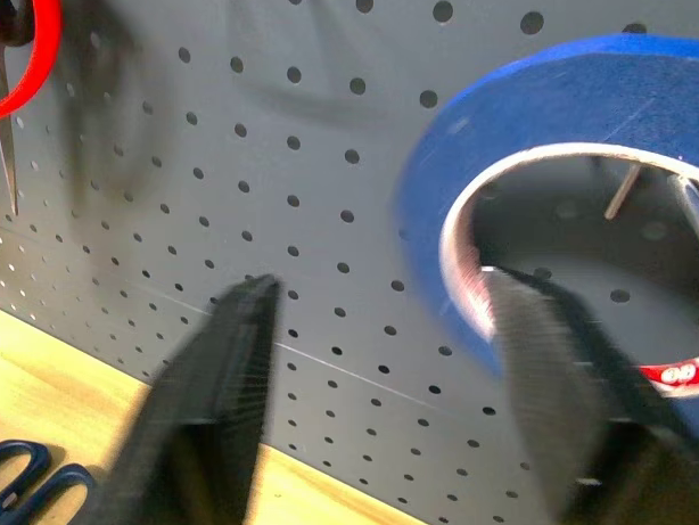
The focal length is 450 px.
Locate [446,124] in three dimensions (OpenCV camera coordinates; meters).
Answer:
(0.028, -0.040, 0.129)

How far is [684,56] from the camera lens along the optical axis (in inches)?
3.82

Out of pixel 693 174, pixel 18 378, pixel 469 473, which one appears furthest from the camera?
pixel 18 378

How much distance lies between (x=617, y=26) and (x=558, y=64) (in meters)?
0.023

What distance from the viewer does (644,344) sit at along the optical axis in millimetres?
153

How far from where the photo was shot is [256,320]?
81 mm

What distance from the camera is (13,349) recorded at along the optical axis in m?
0.345

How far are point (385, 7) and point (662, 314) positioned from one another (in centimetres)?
13.0

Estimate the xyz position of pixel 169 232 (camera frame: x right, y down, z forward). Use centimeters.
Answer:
(-9.4, -1.5, 23.0)

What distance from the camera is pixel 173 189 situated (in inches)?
8.34

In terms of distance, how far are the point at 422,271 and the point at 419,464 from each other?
0.129 meters

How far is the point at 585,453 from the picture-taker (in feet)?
0.212

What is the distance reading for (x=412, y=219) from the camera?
14.9 cm

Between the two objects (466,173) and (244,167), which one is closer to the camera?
(466,173)

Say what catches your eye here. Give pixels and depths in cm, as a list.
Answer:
- blue tape (528, 158): 12.1 cm

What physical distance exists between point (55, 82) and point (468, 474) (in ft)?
0.912

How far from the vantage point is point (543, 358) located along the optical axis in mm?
77

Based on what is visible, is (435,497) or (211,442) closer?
(211,442)
